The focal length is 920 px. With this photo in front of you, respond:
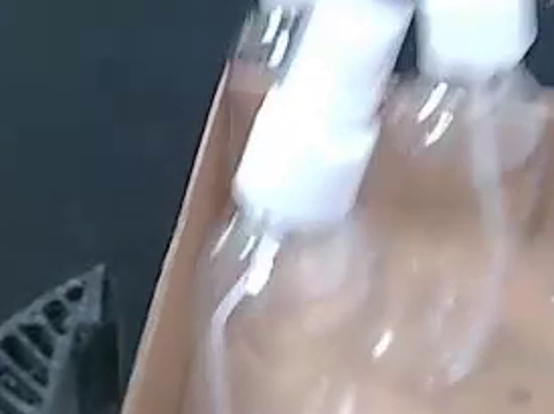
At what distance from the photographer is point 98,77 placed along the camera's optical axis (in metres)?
0.359

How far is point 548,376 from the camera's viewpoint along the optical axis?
0.281m

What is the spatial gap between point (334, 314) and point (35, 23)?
0.188 metres

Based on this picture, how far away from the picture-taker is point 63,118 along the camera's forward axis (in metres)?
0.344

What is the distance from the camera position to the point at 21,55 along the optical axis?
1.210ft

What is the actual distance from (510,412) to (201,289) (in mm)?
94

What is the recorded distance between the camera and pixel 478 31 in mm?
212

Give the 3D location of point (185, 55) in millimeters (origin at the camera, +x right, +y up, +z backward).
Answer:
(-37, 62, -369)

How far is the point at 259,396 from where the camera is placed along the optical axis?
273 millimetres

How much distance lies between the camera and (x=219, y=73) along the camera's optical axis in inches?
14.25

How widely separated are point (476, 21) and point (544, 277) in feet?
0.397

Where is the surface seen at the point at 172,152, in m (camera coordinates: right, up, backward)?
(-0.038, 0.020, -0.332)

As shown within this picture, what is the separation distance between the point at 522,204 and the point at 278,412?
0.107 meters

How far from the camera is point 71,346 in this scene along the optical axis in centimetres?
10.5

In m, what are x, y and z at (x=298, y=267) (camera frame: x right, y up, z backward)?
(0.007, -0.019, -0.298)

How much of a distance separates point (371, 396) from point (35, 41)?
8.07 inches

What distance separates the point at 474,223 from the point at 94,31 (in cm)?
17.5

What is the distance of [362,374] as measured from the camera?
10.99 inches
